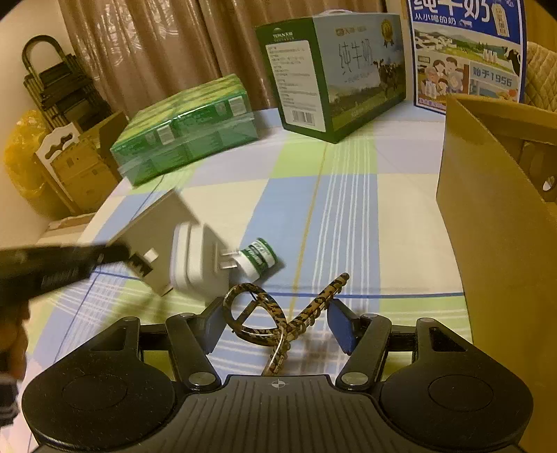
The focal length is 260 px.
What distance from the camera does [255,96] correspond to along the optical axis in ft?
4.095

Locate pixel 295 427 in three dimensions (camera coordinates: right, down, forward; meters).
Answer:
(0.003, 0.037, 0.042)

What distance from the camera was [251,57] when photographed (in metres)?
1.074

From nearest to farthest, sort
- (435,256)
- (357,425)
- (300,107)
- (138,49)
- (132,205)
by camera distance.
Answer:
1. (357,425)
2. (435,256)
3. (300,107)
4. (132,205)
5. (138,49)

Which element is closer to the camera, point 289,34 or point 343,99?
point 289,34

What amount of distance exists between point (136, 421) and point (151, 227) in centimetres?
20.4

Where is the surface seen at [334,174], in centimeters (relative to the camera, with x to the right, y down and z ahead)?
(7.2, -8.7, 32.7)

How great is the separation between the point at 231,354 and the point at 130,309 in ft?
0.464

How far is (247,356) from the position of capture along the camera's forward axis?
19.6 centimetres

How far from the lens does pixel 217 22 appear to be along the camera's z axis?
0.897 metres

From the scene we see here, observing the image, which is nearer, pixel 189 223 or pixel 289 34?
pixel 189 223

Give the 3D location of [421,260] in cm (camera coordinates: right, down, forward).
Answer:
(13.3, 1.7, 21.5)

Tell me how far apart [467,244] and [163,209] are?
264mm

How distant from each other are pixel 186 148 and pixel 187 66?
1162 millimetres

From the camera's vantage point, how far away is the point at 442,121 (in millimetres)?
372

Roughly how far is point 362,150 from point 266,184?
15.1cm

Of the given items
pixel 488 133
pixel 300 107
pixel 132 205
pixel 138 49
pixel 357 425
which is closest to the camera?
pixel 357 425

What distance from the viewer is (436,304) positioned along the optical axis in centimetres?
18.4

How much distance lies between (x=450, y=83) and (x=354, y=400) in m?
0.519

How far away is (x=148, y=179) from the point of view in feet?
1.469

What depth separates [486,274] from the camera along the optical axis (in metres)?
0.137

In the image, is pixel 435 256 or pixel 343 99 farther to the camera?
pixel 343 99

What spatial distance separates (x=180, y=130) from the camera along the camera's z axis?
389mm
